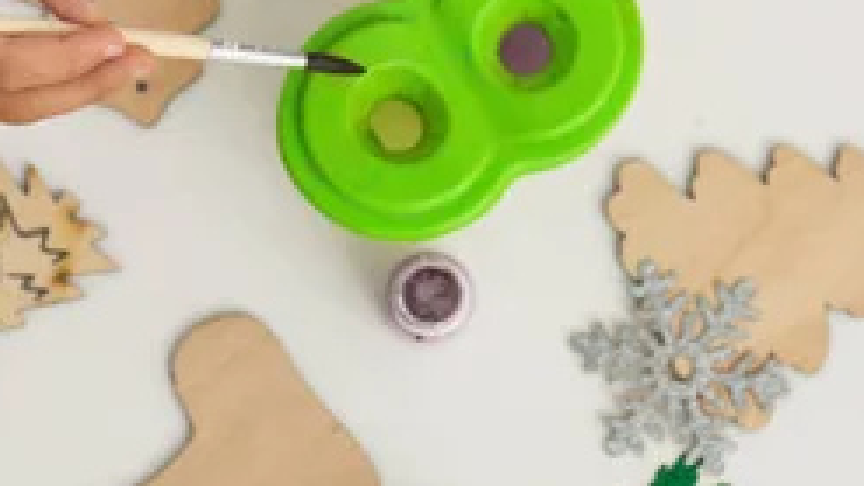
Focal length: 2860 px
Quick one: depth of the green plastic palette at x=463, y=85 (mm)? 899 millimeters.
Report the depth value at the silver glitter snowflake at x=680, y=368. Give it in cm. 91 centimeters.
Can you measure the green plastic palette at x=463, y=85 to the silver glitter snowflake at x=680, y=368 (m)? 0.12 meters.
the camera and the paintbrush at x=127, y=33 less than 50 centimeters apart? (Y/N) N.
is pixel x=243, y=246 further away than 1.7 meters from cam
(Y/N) N.
